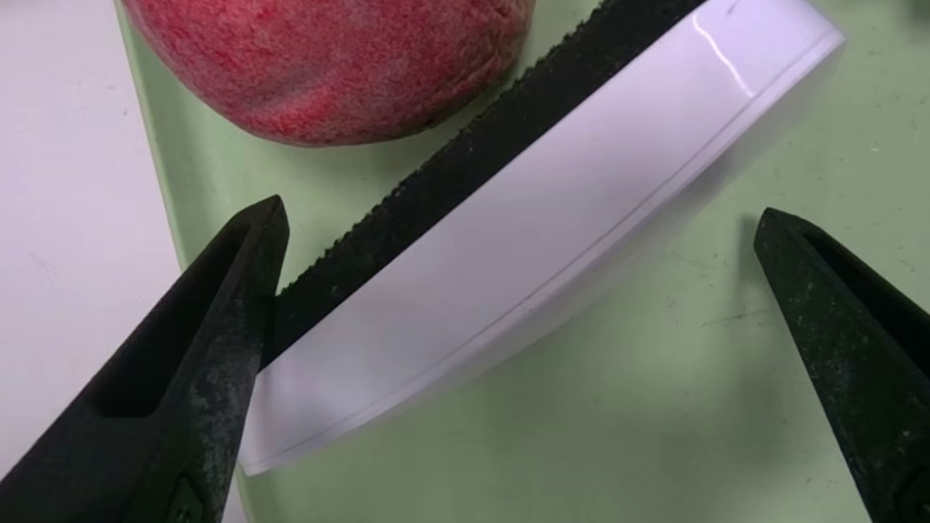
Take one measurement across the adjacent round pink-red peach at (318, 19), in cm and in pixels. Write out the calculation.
Real size ≈ 6.4 cm
Endpoints: (131, 19), (530, 19)
Apparent size = 530 − 131 = 399 px
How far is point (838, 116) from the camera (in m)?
0.125
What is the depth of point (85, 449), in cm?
7.0
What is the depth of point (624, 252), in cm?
9.2
